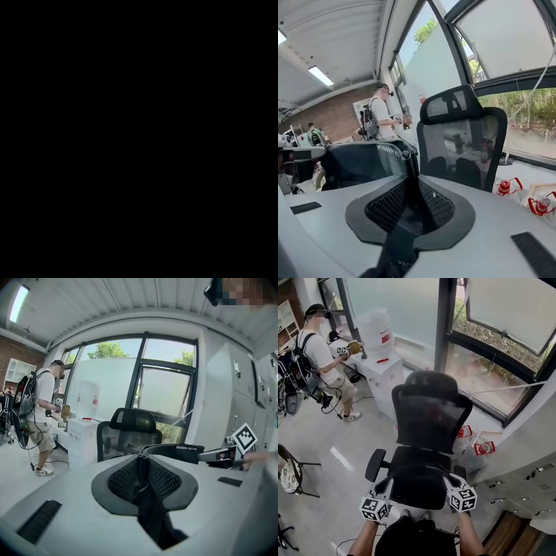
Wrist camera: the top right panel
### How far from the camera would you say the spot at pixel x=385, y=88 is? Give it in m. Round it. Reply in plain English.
The spot at pixel x=385, y=88 has a depth from the camera of 1.27 metres.

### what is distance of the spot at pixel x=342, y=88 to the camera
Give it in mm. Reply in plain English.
The camera sees the spot at pixel x=342, y=88 at a depth of 2928 millimetres.

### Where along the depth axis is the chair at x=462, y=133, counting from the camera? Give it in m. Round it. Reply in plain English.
The distance between the lens and the chair at x=462, y=133 is 0.47 metres.

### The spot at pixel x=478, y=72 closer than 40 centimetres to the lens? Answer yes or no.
no

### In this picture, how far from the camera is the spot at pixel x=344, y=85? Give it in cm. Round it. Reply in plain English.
The spot at pixel x=344, y=85 lies at roughly 296 centimetres from the camera.

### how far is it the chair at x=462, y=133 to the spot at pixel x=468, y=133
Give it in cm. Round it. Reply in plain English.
Measured in 3D, the distance from the chair at x=462, y=133 to the spot at pixel x=468, y=133 is 3 centimetres.

